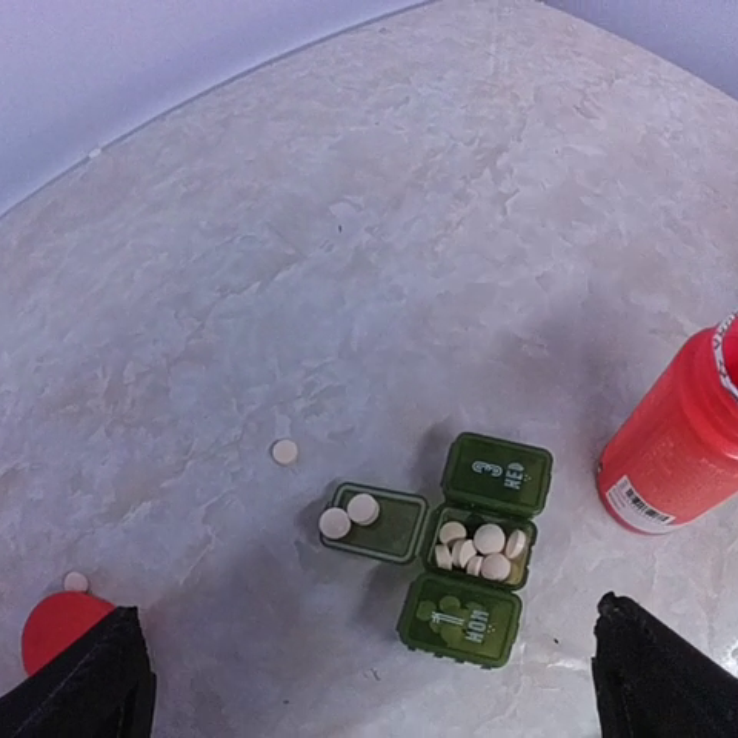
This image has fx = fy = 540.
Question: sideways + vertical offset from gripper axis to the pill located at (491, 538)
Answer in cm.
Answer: Go 4.8 cm right and 6.0 cm down.

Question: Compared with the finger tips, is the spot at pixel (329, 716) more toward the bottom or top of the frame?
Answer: The spot at pixel (329, 716) is nearer the bottom of the frame than the finger tips.

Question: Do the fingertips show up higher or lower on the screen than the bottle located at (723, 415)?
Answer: In the picture, the fingertips appear lower than the bottle located at (723, 415).

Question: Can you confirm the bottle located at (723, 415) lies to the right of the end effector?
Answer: yep

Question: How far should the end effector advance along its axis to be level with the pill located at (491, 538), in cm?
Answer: Estimated 8.8 cm.

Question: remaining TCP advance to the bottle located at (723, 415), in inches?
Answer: Close to 2.1 in.

